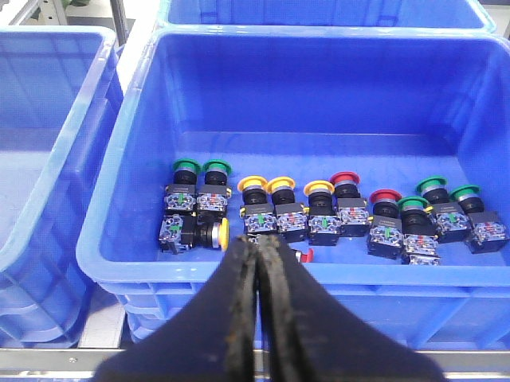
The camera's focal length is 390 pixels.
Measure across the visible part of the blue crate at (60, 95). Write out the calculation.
Actual size ≈ 34.6 cm
Edge pixels: (60, 29), (60, 346)
Size in pixels = 346 - 29 = 317 px
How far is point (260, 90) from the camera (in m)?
0.524
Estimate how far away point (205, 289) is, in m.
0.087
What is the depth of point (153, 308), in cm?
31.5
